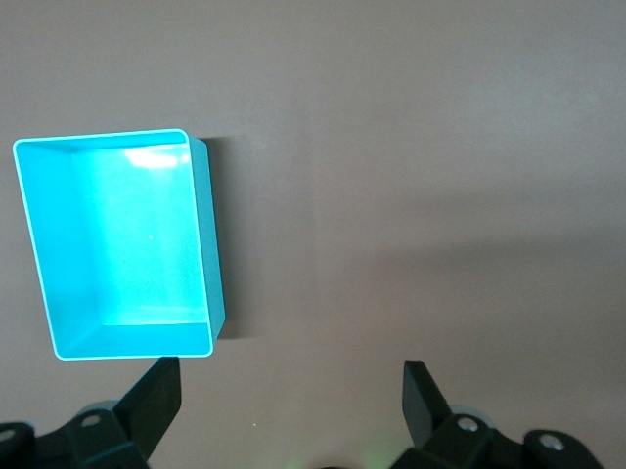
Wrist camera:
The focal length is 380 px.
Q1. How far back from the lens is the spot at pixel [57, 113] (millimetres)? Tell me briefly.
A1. The camera is 583 mm from the spot at pixel [57, 113].

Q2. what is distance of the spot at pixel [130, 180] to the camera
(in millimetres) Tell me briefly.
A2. The spot at pixel [130, 180] sits about 599 mm away.

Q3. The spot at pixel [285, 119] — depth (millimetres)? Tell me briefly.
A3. Depth: 573 mm.

